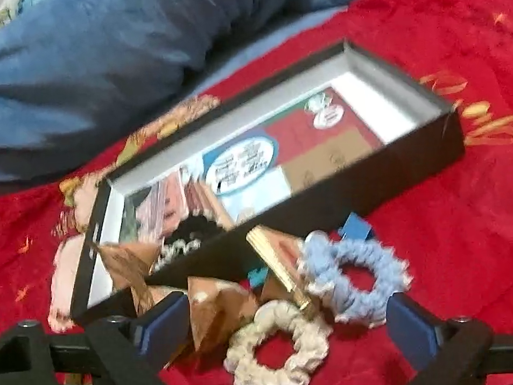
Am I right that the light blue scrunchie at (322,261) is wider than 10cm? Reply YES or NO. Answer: NO.
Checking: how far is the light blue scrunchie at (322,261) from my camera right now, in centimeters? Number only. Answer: 20.6
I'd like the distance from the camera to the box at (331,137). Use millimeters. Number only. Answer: 348
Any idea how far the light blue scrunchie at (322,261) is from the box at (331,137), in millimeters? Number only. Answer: 167
